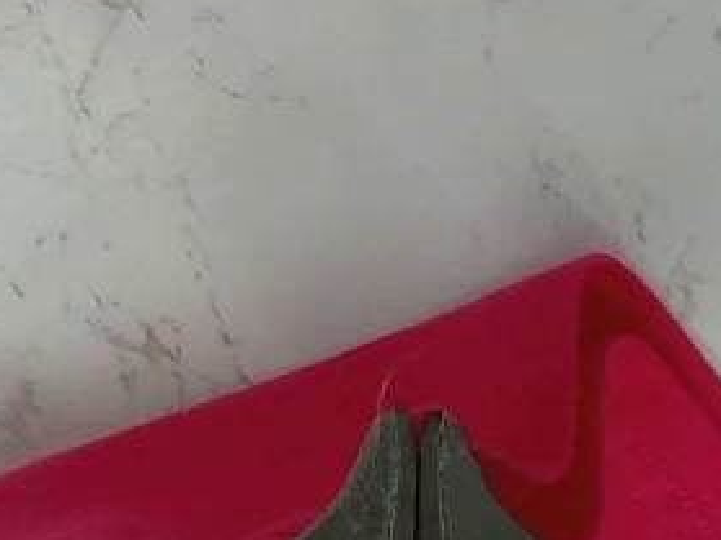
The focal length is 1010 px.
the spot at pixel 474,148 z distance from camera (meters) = 0.194
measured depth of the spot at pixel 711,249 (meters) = 0.181
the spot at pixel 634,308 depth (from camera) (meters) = 0.185
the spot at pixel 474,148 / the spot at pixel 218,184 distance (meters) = 0.055
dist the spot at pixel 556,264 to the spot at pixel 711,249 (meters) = 0.029
